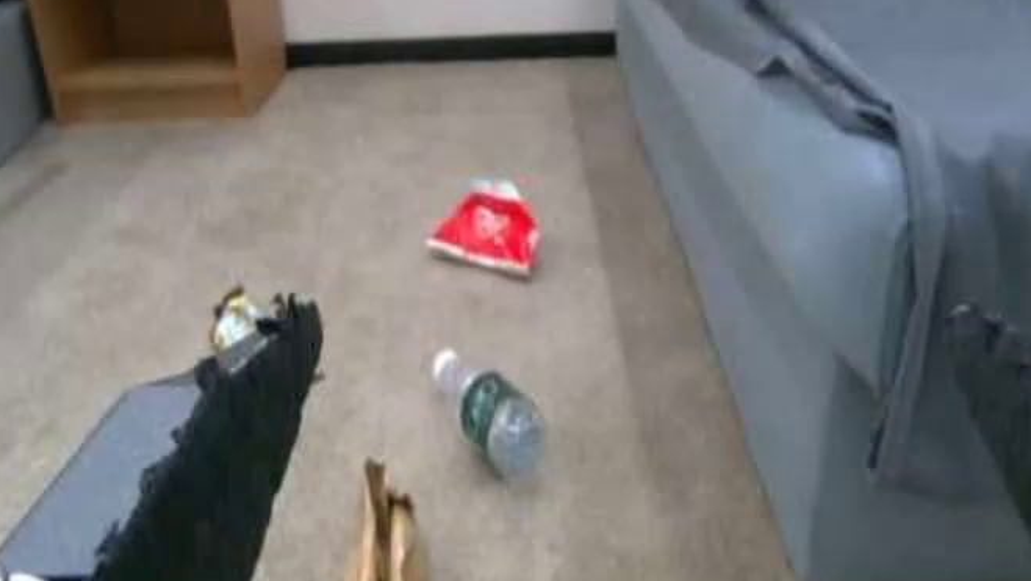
Give me the range from the camera to the bottle located at x=499, y=418. Roughly is fine. Use a full sentence.
Answer:
The depth of the bottle located at x=499, y=418 is 0.72 m.
Length of the bottle located at x=499, y=418? Roughly is fine. Use a full sentence.
Answer:
The estimated length of the bottle located at x=499, y=418 is 0.16 m.
